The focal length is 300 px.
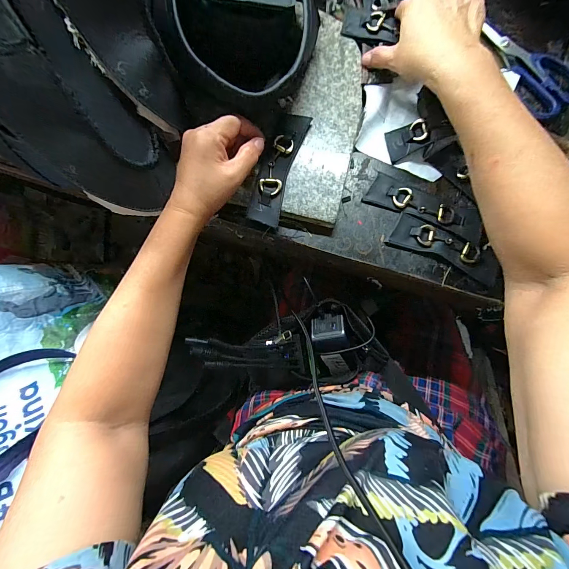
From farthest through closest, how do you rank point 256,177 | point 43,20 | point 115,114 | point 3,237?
1. point 3,237
2. point 256,177
3. point 115,114
4. point 43,20

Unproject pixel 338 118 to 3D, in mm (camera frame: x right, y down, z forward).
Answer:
(65, -199, 366)

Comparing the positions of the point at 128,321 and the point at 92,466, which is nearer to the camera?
the point at 92,466

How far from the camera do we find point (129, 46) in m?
0.266

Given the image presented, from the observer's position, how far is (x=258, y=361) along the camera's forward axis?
425 millimetres

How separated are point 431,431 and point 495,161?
0.987 feet

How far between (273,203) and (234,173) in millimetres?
63

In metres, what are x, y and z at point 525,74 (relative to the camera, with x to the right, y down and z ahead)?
(0.304, -0.265, 0.384)

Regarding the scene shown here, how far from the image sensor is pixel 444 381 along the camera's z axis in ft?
1.591

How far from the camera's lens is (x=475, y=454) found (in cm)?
39.2

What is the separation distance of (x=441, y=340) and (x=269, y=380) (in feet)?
1.030

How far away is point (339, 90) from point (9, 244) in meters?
0.599

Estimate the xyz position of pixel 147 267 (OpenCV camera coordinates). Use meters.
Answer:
(-0.130, -0.016, 0.289)

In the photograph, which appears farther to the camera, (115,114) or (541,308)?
(115,114)

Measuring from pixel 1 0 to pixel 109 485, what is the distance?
0.343 m

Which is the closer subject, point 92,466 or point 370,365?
point 92,466

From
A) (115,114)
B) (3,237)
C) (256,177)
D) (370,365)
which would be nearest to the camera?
(115,114)

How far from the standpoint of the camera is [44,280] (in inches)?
19.94

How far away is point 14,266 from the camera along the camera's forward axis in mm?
494

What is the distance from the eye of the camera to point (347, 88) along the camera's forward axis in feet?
1.219

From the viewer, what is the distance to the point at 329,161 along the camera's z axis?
359 mm

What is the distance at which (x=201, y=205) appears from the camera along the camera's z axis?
30.7 cm

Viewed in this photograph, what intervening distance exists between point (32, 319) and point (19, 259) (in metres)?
0.152
